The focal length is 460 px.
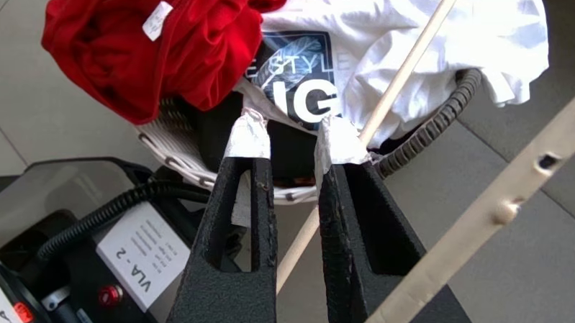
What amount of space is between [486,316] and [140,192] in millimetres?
496

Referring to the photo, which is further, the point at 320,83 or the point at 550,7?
the point at 550,7

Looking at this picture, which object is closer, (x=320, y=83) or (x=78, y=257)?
(x=320, y=83)

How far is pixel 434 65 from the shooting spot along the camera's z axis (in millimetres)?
353

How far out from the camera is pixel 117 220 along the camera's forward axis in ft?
1.81

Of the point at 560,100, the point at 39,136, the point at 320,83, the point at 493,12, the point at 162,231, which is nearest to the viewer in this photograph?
the point at 493,12

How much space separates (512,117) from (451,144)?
88 mm

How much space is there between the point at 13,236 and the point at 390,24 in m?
0.53

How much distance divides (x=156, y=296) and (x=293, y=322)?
0.28 meters

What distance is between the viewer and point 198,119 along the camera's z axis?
0.46 meters

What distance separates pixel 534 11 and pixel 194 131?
1.113 feet

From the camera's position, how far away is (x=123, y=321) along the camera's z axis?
1.802 ft

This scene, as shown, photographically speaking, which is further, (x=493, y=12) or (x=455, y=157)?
(x=455, y=157)

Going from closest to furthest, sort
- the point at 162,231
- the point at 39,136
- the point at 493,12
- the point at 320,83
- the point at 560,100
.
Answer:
the point at 493,12 → the point at 320,83 → the point at 162,231 → the point at 560,100 → the point at 39,136

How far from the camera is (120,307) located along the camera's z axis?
55.1 cm

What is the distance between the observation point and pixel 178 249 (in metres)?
0.53

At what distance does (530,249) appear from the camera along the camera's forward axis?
2.174ft

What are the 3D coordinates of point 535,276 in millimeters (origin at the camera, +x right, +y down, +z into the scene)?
(331, 154, 659)

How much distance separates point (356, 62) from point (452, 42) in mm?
90

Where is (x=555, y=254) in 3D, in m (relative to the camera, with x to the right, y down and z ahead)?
(0.356, 0.123, 0.655)

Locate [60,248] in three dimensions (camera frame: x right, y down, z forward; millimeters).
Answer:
(-285, 109, 572)

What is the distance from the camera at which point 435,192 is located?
0.70 m

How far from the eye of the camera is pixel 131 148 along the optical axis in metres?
0.85
